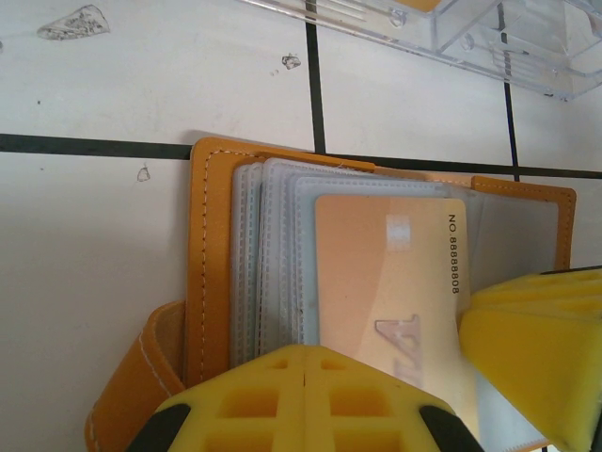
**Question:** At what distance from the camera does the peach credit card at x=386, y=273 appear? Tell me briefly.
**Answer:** 0.104 meters.

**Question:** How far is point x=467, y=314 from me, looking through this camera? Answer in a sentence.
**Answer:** The depth is 0.113 meters.

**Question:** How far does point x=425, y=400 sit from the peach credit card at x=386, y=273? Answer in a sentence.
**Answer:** They're about 0.043 meters apart.

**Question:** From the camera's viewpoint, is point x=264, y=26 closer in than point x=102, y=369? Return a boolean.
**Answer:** False

